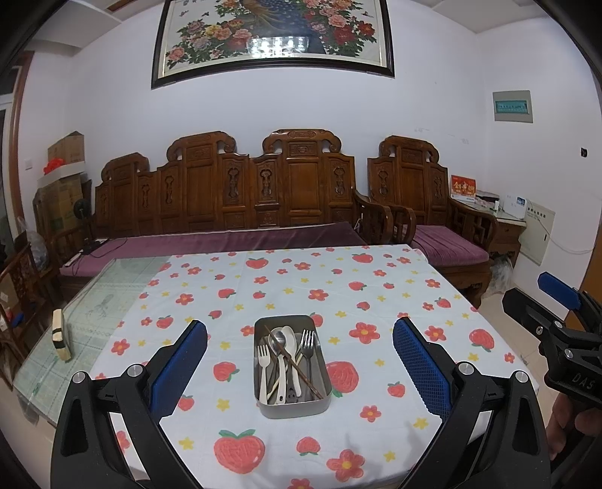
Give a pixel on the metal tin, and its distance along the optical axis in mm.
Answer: (293,404), 291 mm
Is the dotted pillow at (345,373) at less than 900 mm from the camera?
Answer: No dotted pillow in view
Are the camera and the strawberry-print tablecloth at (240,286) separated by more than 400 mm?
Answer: Yes
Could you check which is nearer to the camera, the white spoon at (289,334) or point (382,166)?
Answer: white spoon at (289,334)
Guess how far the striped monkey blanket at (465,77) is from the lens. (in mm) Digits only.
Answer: Not visible
